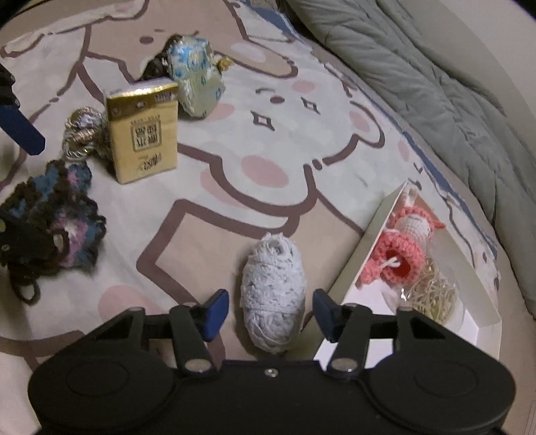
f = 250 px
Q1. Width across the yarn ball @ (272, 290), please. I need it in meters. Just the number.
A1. 0.043

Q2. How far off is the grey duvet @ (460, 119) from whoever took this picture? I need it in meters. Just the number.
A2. 0.488

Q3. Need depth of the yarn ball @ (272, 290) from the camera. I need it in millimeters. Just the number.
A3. 154

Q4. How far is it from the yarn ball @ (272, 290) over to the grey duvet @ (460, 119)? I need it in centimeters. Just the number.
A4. 70.4

